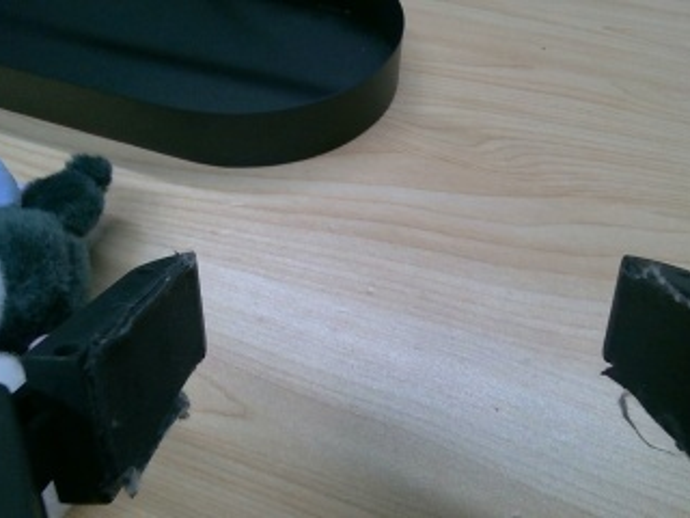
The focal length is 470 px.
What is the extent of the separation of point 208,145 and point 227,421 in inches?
4.62

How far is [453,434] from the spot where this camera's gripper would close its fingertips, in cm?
6.3

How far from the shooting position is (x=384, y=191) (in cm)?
20.6

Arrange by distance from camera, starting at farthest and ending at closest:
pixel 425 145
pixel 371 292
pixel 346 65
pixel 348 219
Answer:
pixel 346 65, pixel 425 145, pixel 348 219, pixel 371 292

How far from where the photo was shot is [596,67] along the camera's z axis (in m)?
0.260

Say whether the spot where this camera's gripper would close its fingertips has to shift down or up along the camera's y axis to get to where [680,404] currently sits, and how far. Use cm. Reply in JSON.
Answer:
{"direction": "down", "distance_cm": 1.7}

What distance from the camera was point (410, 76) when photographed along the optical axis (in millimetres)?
254

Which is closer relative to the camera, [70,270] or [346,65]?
[70,270]

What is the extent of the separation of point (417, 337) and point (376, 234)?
0.048m

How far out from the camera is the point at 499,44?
0.274 meters

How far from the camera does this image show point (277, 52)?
0.266 metres

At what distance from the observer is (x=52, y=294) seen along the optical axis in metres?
0.137

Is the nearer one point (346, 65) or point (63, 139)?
point (63, 139)

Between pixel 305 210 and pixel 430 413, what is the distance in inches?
3.80

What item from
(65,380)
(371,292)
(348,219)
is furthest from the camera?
(348,219)

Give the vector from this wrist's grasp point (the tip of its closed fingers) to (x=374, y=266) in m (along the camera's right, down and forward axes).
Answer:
(-0.002, -0.003, 0.071)

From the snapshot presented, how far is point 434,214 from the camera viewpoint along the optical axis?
0.647 ft

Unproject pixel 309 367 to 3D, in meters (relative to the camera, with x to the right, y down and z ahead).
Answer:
(-0.012, 0.037, 0.159)

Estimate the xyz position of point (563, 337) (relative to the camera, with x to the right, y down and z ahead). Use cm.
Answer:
(7.8, 2.8, 16.4)

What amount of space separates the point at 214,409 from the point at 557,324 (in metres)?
0.122

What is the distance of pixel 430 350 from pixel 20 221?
0.134m

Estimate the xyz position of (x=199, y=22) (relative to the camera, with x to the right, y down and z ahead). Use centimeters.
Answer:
(-8.7, -14.2, 28.4)

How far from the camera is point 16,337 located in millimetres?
129

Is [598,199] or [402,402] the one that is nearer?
[402,402]

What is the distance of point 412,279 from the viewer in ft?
0.587

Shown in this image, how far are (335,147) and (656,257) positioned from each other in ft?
0.475

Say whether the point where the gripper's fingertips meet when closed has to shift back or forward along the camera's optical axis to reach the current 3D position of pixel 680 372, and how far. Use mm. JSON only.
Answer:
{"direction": "back", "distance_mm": 40}
